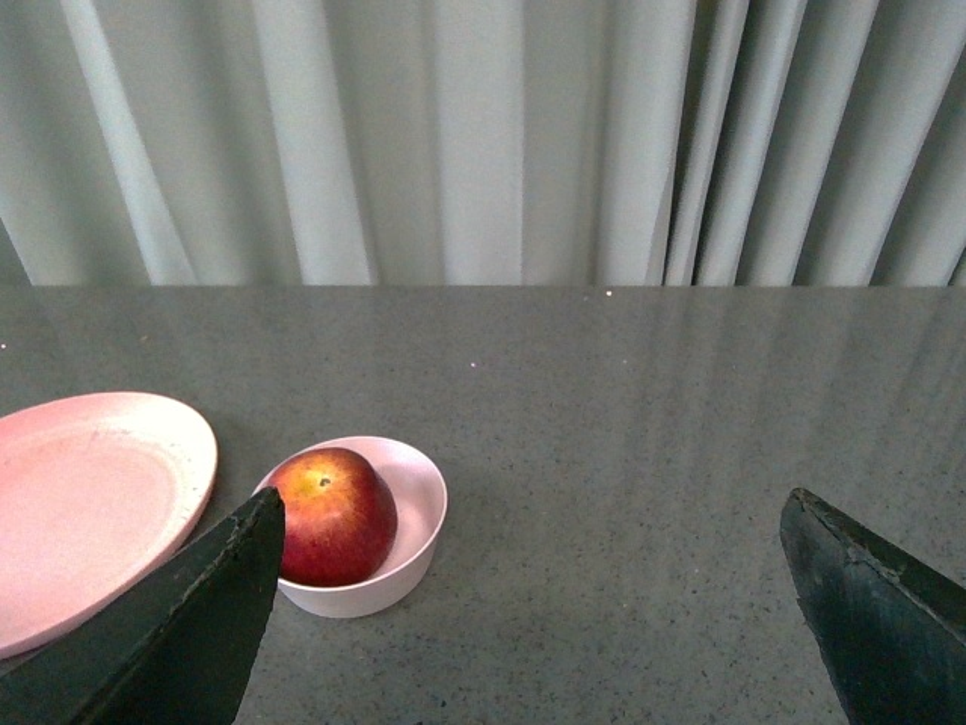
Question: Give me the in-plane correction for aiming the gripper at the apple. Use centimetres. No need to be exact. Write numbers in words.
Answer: Left: nine centimetres / down: sixteen centimetres.

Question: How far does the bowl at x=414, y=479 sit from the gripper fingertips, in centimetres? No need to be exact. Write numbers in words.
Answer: Thirty-one centimetres.

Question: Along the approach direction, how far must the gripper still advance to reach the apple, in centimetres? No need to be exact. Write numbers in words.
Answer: Seventeen centimetres.

